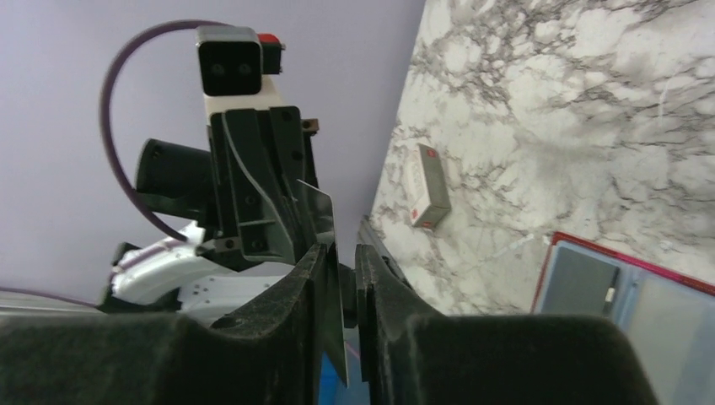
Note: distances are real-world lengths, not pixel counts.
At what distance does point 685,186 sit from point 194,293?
1.812 feet

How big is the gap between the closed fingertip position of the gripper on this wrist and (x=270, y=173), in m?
0.10

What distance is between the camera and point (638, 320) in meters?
0.23

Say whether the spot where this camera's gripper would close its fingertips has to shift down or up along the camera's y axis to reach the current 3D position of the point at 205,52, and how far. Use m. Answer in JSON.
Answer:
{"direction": "up", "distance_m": 0.118}

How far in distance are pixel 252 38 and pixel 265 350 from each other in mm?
245

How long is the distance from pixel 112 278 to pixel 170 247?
4.78 inches

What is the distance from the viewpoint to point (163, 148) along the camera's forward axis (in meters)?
0.31

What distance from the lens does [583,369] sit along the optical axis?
0.03m

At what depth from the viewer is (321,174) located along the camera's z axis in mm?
808

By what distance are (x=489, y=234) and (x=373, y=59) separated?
0.49 m

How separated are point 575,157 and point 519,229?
0.284 ft

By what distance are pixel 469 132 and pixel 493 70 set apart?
80 mm

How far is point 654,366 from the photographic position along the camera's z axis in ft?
0.72

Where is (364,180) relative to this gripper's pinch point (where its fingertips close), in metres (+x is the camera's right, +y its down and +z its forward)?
(0.017, -0.073, 0.685)

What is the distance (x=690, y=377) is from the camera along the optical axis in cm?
20.4

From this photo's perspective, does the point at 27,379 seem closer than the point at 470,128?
Yes

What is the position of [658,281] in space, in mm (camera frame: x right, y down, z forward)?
(188, 48, 228)

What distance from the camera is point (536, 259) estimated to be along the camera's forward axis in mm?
337

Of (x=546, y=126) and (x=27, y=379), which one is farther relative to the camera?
(x=546, y=126)

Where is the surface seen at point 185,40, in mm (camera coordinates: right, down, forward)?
(-320, -301, 661)

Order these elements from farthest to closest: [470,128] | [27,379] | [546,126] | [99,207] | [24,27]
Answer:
[99,207] > [24,27] > [470,128] > [546,126] > [27,379]

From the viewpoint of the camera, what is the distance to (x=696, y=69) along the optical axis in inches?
9.16

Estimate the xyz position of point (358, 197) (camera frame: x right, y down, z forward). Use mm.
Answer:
(-4, -18, 844)

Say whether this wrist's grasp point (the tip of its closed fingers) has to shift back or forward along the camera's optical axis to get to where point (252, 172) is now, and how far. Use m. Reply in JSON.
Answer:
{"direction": "forward", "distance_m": 0.073}

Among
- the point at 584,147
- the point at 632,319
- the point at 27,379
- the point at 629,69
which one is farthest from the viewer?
the point at 584,147

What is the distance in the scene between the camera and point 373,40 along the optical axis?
2.412ft

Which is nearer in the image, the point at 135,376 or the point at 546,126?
the point at 135,376
